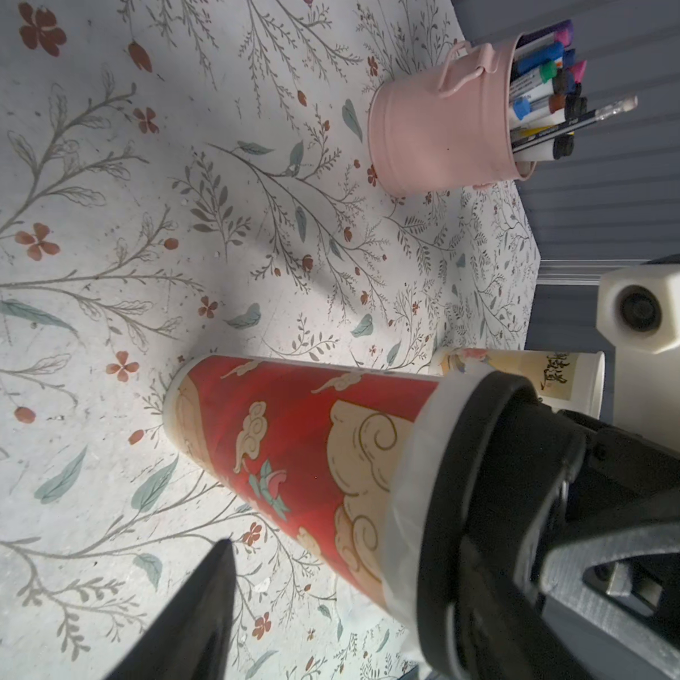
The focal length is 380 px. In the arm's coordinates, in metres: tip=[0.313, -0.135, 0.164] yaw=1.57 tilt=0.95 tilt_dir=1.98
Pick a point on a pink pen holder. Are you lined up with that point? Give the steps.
Pink pen holder: pixel (439, 114)
Where the gripper would land if lowered vertically: (100, 425)
Error right in the image ~ 0.215 m
Error up in the image ~ 0.180 m
Image right, in the arm's axes = (cos(yaw), sin(yaw)) = (cos(1.57), sin(1.57)) = (0.001, 1.000)
Image up, in the arm's axes = (-sin(yaw), cos(yaw)) = (-1.000, 0.001)
Move = error right * image right + error up * image up = 0.215 * (0.001, 1.000) + 0.180 * (-1.000, 0.001) = (-0.180, 0.215) m
New position = tip + move = (0.313, -0.135) + (-0.180, 0.215) = (0.133, 0.080) m
Length of the move = sqrt((-0.180)**2 + 0.215**2) = 0.280 m
Lined up (within 0.02 m)? 0.280 >= 0.02, so no
